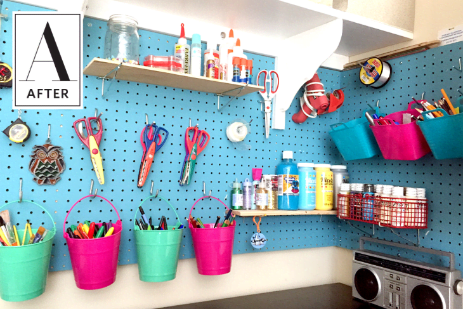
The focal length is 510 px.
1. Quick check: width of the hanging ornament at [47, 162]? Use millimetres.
88 mm
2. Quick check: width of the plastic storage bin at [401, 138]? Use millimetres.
165 mm
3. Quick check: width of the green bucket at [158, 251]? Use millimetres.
109 mm
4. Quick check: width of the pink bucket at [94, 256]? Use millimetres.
116 mm
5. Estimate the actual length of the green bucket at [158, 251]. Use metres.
0.216 m
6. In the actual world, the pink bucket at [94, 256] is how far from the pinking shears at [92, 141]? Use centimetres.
28.8 cm
